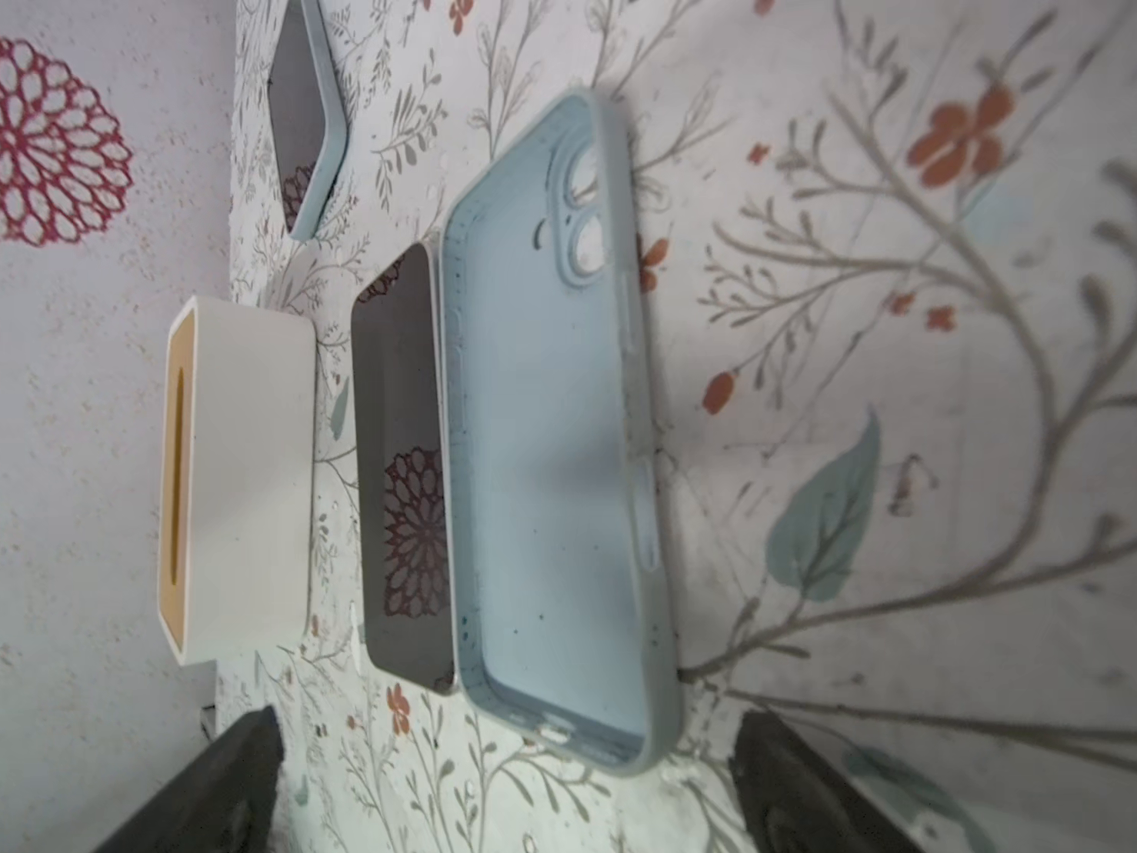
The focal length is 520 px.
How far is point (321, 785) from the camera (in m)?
0.27
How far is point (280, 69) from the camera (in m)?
0.34
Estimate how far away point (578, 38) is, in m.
0.14
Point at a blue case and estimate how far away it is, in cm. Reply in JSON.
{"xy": [565, 639], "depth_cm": 13.7}
